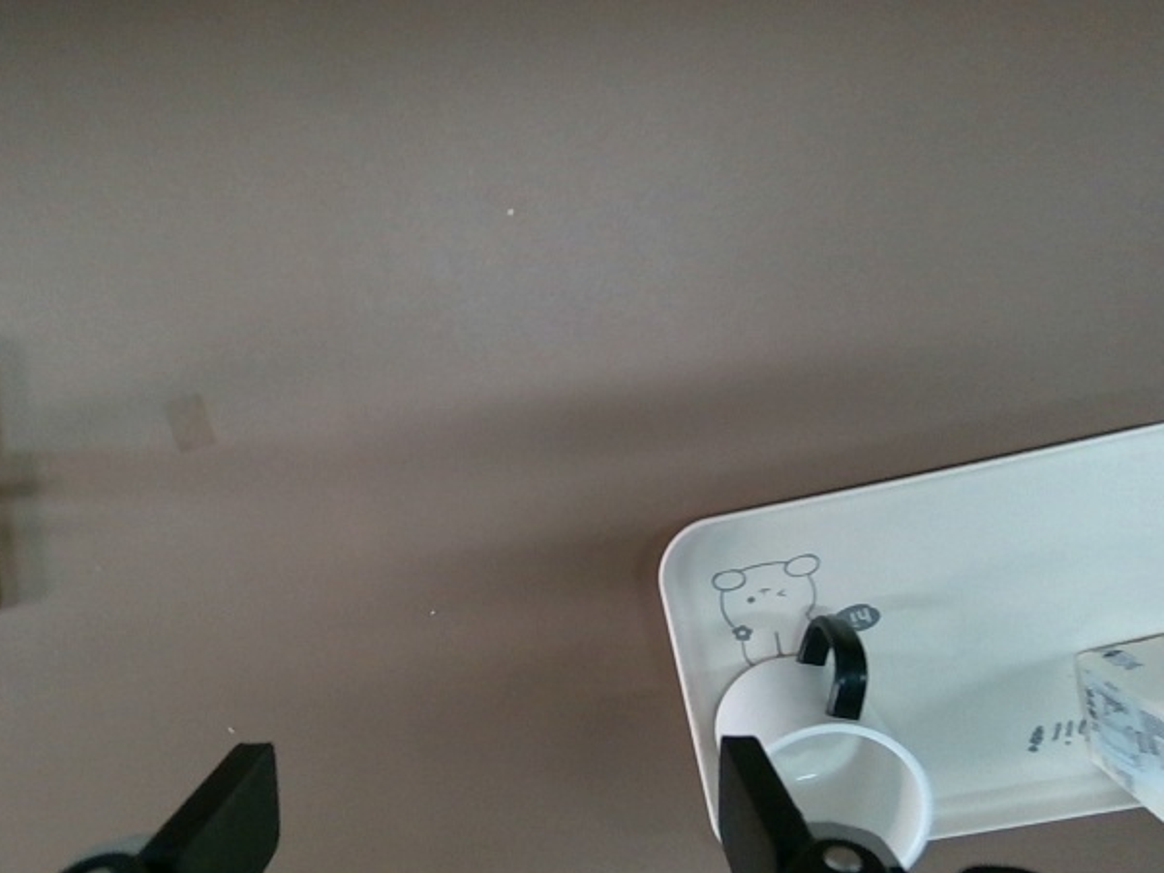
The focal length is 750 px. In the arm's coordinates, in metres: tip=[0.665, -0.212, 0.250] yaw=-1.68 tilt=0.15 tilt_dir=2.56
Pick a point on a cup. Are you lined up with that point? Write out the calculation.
Cup: at (847, 775)
Where the gripper would land: (564, 480)
Offset right in the image: about 0.164 m
Offset up in the image: about -0.174 m
Image right, in the arm's axes = (cos(yaw), sin(yaw)) = (cos(-1.68), sin(-1.68)) = (-0.109, -0.994)
Image up, in the arm's axes = (-sin(yaw), cos(yaw)) = (0.994, -0.109)
Move = offset right * image right + offset up * image up = 0.164 * (-0.109, -0.994) + (-0.174) * (0.994, -0.109) = (-0.191, -0.144) m
New position = tip + move = (0.665, -0.212) + (-0.191, -0.144) = (0.474, -0.356) m
Length of the move = sqrt((-0.191)^2 + (-0.144)^2) = 0.239 m
Lined up (within 0.02 m)? 0.239 >= 0.02, so no
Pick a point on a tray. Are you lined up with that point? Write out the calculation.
Tray: at (980, 571)
Where the gripper would land: (564, 480)
Offset right in the image: about 0.229 m
Offset up in the image: about -0.051 m
Image right, in the arm's axes = (cos(yaw), sin(yaw)) = (cos(-1.68), sin(-1.68)) = (-0.109, -0.994)
Image up, in the arm's axes = (-sin(yaw), cos(yaw)) = (0.994, -0.109)
Move = offset right * image right + offset up * image up = 0.229 * (-0.109, -0.994) + (-0.051) * (0.994, -0.109) = (-0.076, -0.222) m
New position = tip + move = (0.665, -0.212) + (-0.076, -0.222) = (0.589, -0.434) m
Length of the move = sqrt((-0.076)^2 + (-0.222)^2) = 0.235 m
Lined up (within 0.02 m)? 0.235 >= 0.02, so no
